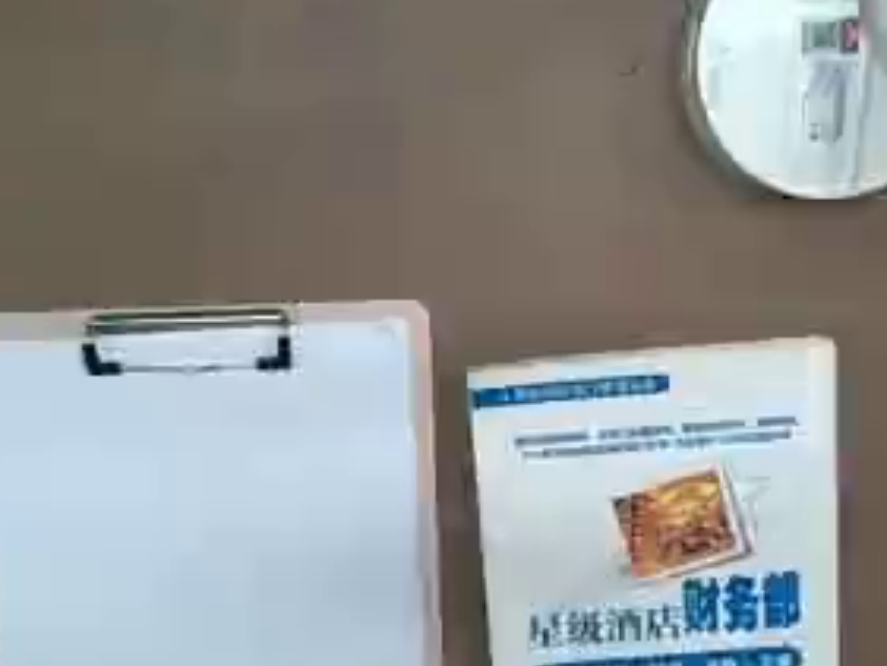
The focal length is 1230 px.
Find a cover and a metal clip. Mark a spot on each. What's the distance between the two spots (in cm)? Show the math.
Cover: pixel (661, 582), depth ≈ 58.9 cm
Metal clip: pixel (190, 323), depth ≈ 56.4 cm
Offset across the image ≈ 25.2 cm
Depth offset = 58.9 - 56.4 = 2.5 cm
Distance = √(offset across the image² + depth offset²) = √(25.2² + 2.5²) = 25.3 cm
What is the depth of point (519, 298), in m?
0.566
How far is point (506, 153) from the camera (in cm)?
54.9
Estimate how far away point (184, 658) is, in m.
0.606
